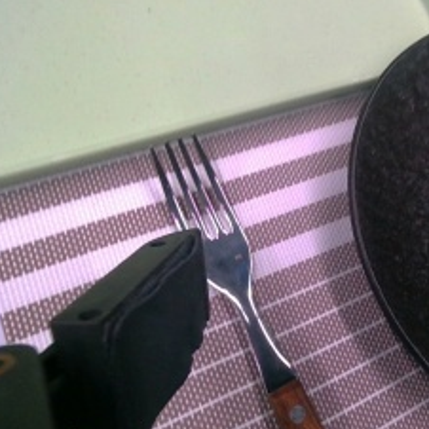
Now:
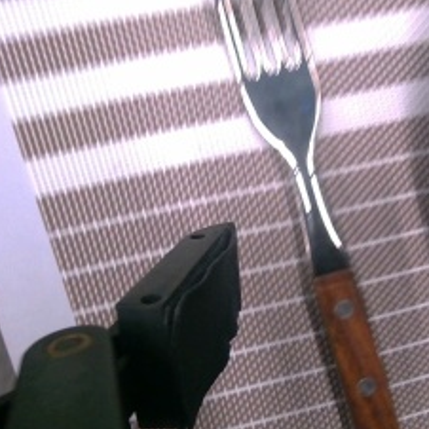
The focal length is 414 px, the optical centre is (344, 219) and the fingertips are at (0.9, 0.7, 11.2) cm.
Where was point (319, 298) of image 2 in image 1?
[276, 411]
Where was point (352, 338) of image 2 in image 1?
out of view
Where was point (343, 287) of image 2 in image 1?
[293, 395]
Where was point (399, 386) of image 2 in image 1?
out of view
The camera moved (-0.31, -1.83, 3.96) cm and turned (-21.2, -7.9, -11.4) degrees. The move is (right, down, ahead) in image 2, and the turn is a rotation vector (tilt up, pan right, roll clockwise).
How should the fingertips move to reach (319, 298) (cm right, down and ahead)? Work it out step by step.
Same point in image 1: (276, 411)
Lens distortion: small
Corrected for the turn = (276, 411) rotated by (21.2, 7.9, 11.4) degrees = (319, 235)
Parallax in y = 235 - 298 = -63 px
Pixels from centre = 235 - 219 = 16 px
Depth = (focal length * move down - pixels from centre * move ahead) / parallax = (414 * (-1.83) - 16 * 3.96) / (-63) = (-757.62 - 63.36) / (-63) = -820.98 / (-63) = 13.0 cm
Right of the camera = (x - centre x) * depth / focal length = (319 - 344) * 13.0 / 414 = -0.8 cm
Down from the camera = (y - centre y) * depth / focal length = (298 - 219) * 13.0 / 414 = 2.5 cm
From the fingertips = (right, down, depth) - fingertips = (-0.8, 2.5, 13.0) - (0.9, 0.7, 11.2) = (-1.7, 1.8, 1.8) cm
Would the fingertips close on that exact spot? no
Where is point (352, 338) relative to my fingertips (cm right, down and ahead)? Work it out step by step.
Same point in image 1: out of view, so can't triangulate
Depth ≈ 13.5 cm
Right of the camera = (x - centre x) * depth / focal length = (352 - 344) * 13.5 / 414 = 0.3 cm
Down from the camera = (y - centre y) * depth / focal length = (338 - 219) * 13.5 / 414 = 3.9 cm
From the fingertips = (right, down, depth) - fingertips = (0.3, 3.9, 13.5) - (0.9, 0.7, 11.2) = (-0.6, 3.2, 2.3) cm
Would the fingertips close on that exact spot? no
